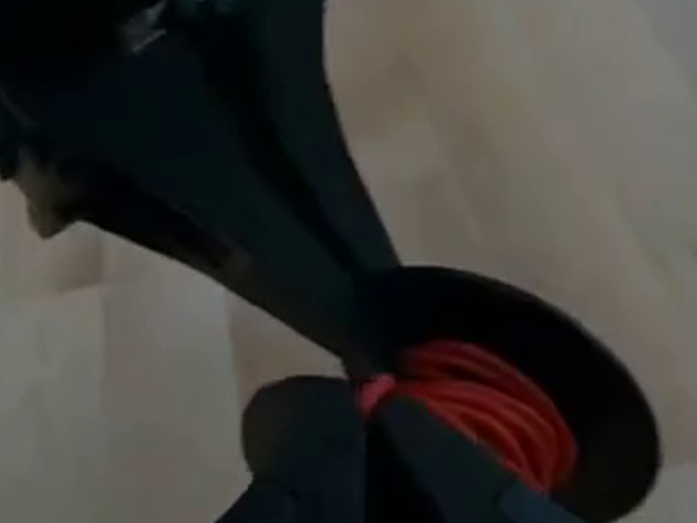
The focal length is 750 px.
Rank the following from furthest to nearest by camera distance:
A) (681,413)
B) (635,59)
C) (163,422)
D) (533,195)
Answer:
(635,59) → (533,195) → (163,422) → (681,413)

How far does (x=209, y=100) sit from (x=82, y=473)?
0.136m

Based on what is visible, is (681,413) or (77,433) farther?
(77,433)

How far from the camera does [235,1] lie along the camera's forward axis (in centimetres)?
13.7

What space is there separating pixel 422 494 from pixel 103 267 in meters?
0.219

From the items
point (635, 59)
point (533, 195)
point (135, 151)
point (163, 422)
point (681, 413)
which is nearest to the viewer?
point (135, 151)

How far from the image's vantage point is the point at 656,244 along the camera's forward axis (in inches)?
9.41

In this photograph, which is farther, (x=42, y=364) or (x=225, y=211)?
(x=42, y=364)

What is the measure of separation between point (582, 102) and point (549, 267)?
74 millimetres

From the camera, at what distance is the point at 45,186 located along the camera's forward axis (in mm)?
132

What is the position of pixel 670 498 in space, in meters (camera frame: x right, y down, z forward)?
(0.080, 0.059, 0.192)

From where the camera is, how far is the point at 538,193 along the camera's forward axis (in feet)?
0.845

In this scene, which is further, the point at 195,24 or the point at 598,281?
the point at 598,281

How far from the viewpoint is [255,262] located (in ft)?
0.453

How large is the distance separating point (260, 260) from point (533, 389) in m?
0.054

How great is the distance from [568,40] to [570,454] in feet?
0.688

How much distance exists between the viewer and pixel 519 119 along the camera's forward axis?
0.917 feet

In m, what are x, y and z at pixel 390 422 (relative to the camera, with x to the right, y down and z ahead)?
(0.005, 0.019, 0.088)

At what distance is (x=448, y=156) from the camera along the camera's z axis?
0.899 feet

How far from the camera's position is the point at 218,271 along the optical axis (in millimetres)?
145

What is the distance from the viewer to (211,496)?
21.0 cm

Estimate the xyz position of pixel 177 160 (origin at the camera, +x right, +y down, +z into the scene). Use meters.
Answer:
(-0.030, -0.018, 0.131)
